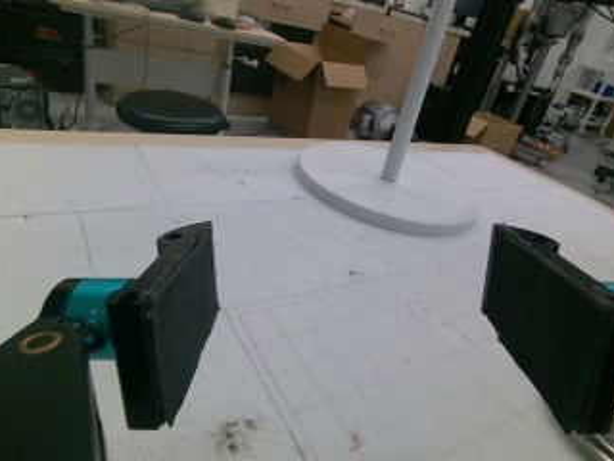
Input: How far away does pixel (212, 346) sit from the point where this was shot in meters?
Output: Approximately 0.23 meters.
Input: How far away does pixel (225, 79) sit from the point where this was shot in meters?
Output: Approximately 1.98 meters.
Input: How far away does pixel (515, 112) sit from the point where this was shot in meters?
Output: Approximately 3.37 meters.
